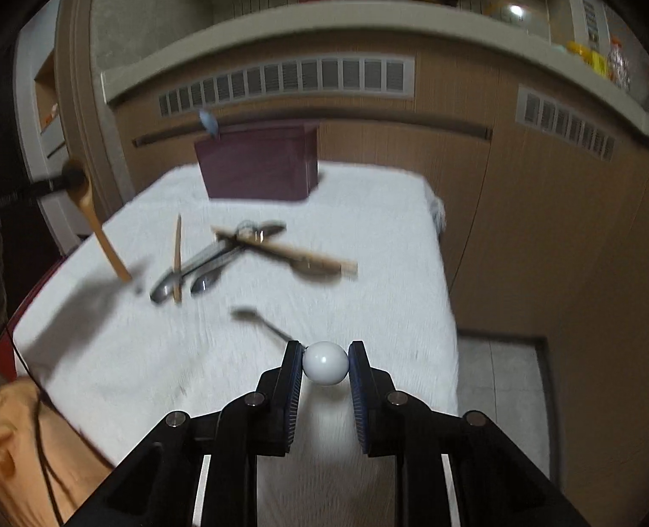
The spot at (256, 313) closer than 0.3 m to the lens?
Yes.

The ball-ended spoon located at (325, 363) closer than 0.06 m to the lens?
No.

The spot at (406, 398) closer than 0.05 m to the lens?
No.

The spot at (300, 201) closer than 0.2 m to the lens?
No.

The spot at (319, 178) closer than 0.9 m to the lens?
Yes.

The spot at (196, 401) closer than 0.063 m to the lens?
No.

